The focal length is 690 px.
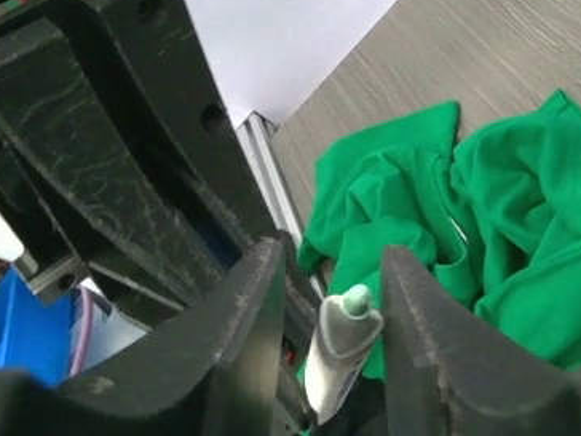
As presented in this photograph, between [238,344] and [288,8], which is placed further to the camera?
[288,8]

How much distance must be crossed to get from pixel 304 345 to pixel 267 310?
78mm

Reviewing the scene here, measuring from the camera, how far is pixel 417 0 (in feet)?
2.196

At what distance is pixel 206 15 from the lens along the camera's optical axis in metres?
0.726

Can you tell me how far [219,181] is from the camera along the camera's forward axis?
0.181 metres

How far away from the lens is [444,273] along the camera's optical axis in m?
0.446

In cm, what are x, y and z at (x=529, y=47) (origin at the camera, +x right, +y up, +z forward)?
(18.8, 13.4, 52.3)

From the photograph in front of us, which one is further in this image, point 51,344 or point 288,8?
point 51,344

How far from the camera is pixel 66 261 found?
217 mm

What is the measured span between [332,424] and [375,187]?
0.611 feet

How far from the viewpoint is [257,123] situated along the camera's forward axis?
794 millimetres

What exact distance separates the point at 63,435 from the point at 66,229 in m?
0.162

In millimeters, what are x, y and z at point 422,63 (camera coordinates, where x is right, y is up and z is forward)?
(121, 142, 618)

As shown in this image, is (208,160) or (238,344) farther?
(208,160)

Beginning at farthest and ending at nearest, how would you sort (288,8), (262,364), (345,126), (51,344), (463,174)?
1. (51,344)
2. (288,8)
3. (345,126)
4. (463,174)
5. (262,364)

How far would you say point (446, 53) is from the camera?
598 mm

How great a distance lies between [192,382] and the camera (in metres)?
0.076

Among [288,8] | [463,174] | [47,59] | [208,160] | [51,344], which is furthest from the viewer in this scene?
[51,344]

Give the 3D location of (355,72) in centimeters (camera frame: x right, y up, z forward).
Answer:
(6.7, 14.8, 69.6)

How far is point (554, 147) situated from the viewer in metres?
0.405

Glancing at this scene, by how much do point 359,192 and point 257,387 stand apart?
0.451m

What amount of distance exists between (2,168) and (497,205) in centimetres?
32.3

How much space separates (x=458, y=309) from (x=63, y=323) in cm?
86.8
